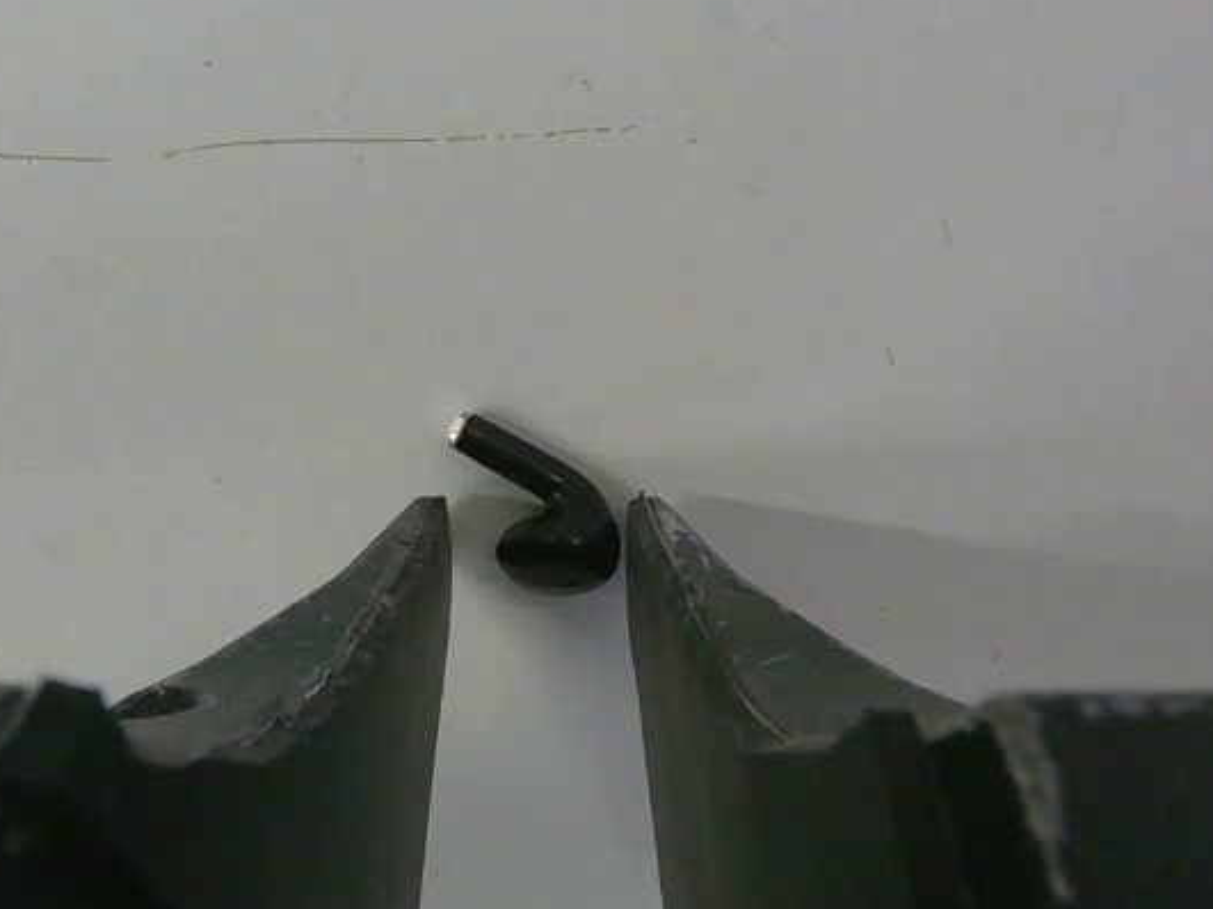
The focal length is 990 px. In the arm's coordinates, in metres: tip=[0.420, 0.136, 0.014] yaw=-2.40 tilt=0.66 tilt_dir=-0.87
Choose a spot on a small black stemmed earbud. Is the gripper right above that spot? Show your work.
Small black stemmed earbud: at (563, 544)
Going straight down, the gripper lands at: (537, 519)
Gap right in the picture ≈ 0.004 m
Gap up in the picture ≈ -0.003 m
Picture right, in the arm's axes = (cos(yaw), sin(yaw)) = (cos(-2.40), sin(-2.40)) = (-0.737, -0.675)
Picture up, in the arm's axes = (-sin(yaw), cos(yaw)) = (0.675, -0.737)
Move = gap right × picture right + gap up × picture up = 0.004 × (-0.737, -0.675) + (-0.003) × (0.675, -0.737) = (-0.005, 0.000) m
New position = tip + move = (0.420, 0.136) + (-0.005, 0.000) = (0.415, 0.136) m
Distance to move = √((-0.005)² + 0.000²) = 0.005 m
Lined up (within 0.02 m)? 0.005 < 0.02, so yes
